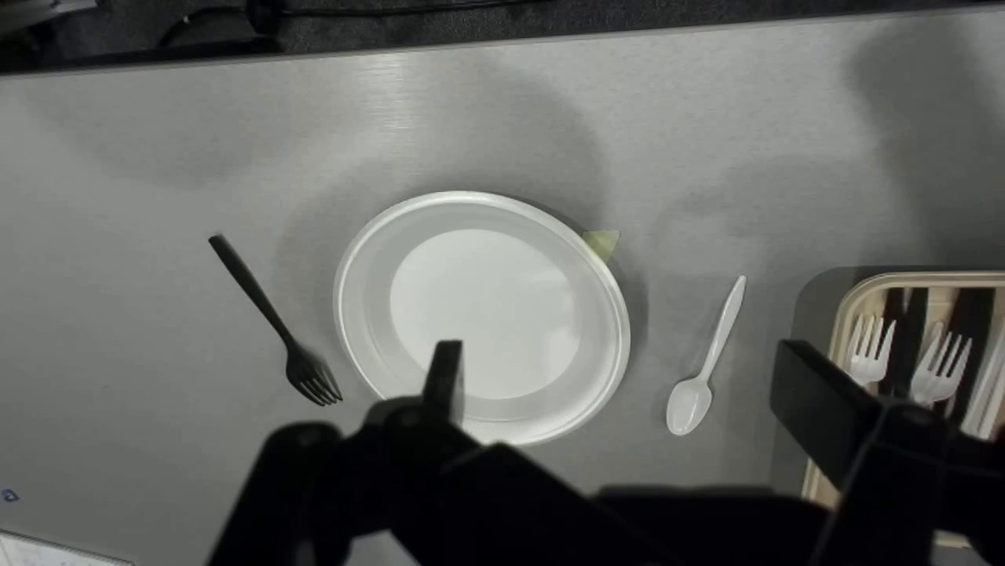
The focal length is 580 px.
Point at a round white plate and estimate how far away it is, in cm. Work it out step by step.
Location: (482, 306)
Endpoints: (345, 253), (623, 374)
Size in pixels = √((623 - 345)² + (374 - 253)²) = 303 px
True size ≈ 22.8 cm
Distance = focal length · true size / size in pixels = 580 · 22.8 / 303 = 43.6 cm
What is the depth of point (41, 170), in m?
0.460
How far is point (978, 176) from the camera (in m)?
0.346
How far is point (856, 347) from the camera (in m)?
0.393
